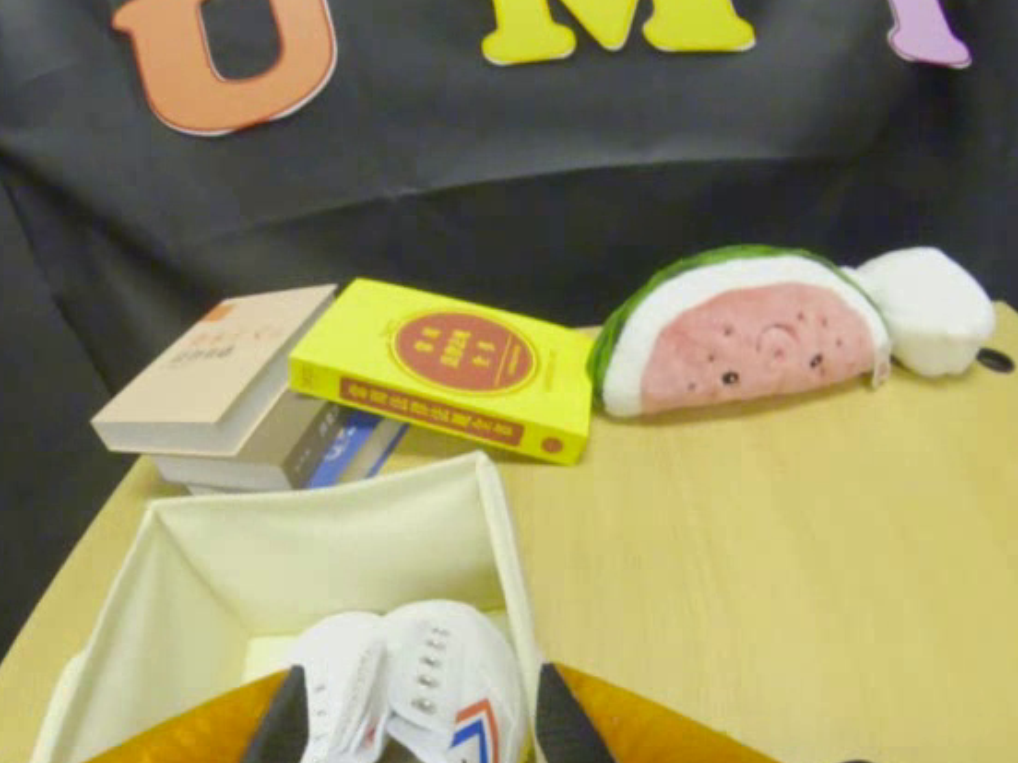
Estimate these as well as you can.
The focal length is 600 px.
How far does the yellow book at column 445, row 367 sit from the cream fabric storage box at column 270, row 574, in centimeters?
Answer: 25.2 cm.
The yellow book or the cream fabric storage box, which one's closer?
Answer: The cream fabric storage box.
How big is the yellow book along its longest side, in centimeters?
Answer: 25.2 cm.
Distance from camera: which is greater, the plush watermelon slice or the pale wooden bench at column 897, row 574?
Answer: The plush watermelon slice.
